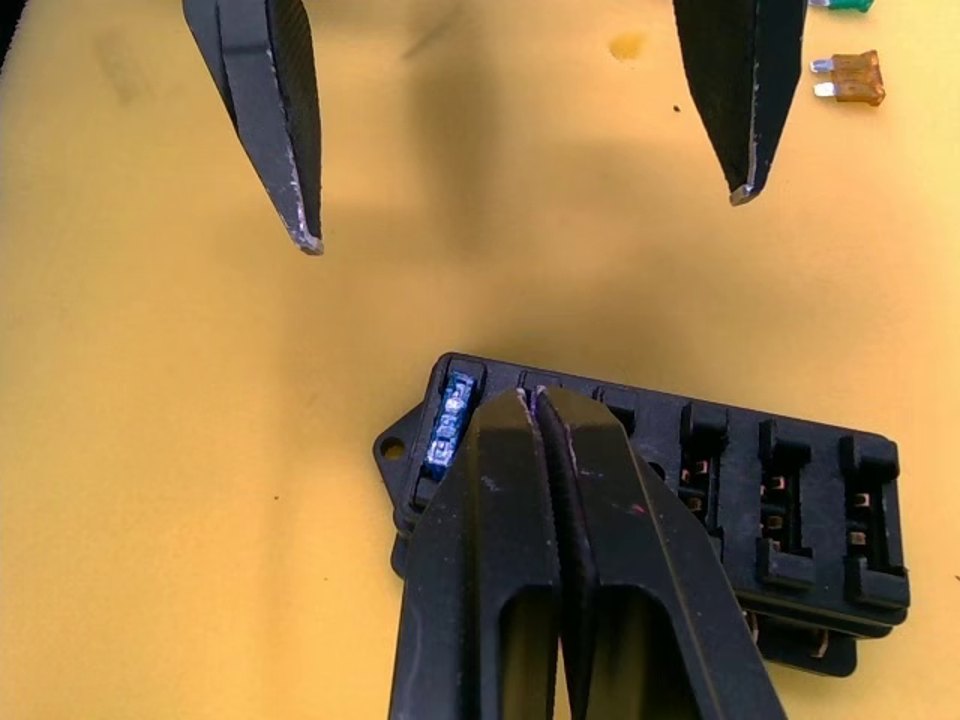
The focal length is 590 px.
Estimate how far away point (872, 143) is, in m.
0.170
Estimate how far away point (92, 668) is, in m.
0.116
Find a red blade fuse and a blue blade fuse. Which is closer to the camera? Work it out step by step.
Red blade fuse: pixel (855, 74), depth ≈ 17.6 cm
Blue blade fuse: pixel (455, 408), depth ≈ 12.3 cm
Compare the depths: 12.3 < 17.6
Closer: blue blade fuse
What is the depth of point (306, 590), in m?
0.122
